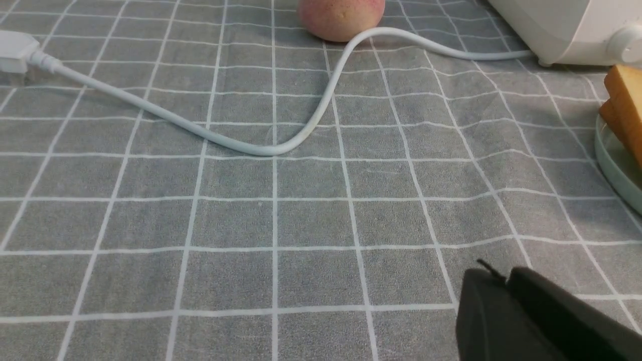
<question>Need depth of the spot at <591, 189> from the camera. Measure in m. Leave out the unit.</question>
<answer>0.314</answer>
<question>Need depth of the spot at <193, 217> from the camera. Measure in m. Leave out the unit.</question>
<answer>0.255</answer>
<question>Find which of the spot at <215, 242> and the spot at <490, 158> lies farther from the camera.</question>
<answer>spot at <490, 158></answer>
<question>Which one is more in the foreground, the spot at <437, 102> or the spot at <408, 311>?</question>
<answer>spot at <408, 311></answer>
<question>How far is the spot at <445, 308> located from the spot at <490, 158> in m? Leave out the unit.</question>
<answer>0.139</answer>
